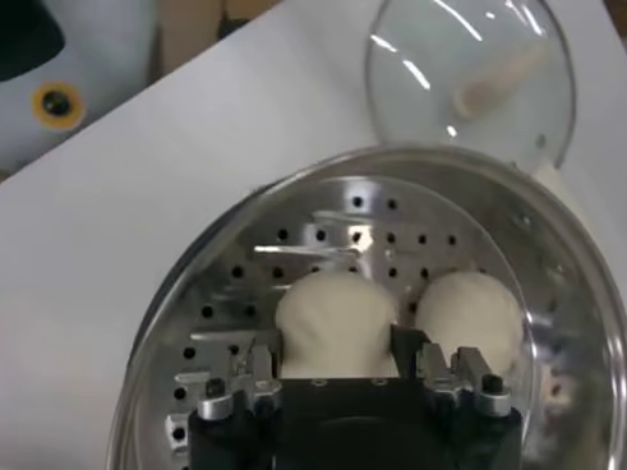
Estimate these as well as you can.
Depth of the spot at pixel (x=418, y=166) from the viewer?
~24.4 centimeters

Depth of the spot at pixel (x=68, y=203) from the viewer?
~35.4 centimeters

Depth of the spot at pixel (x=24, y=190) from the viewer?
~34.4 centimeters

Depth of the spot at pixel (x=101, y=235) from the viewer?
~36.2 centimeters

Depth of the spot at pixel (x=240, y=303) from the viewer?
~24.7 centimeters

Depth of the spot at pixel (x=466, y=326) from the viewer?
~25.4 centimeters

